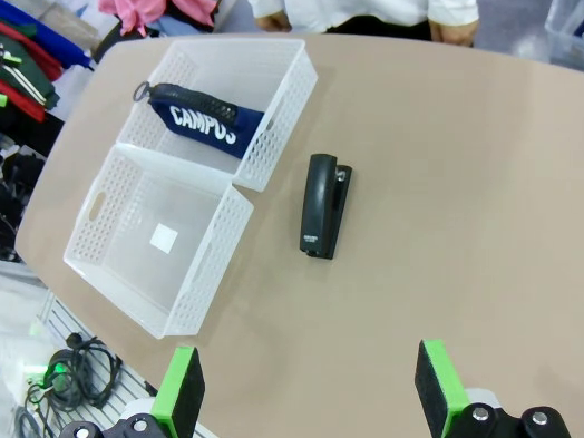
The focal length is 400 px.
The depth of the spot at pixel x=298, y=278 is 0.484 meters.
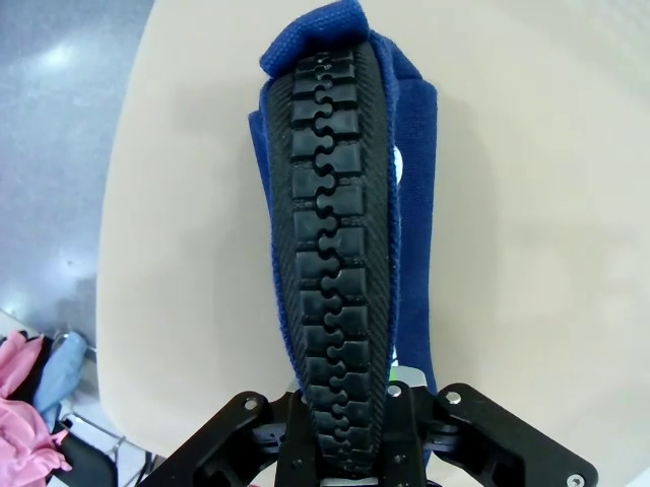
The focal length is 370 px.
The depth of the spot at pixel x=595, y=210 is 0.165 meters.
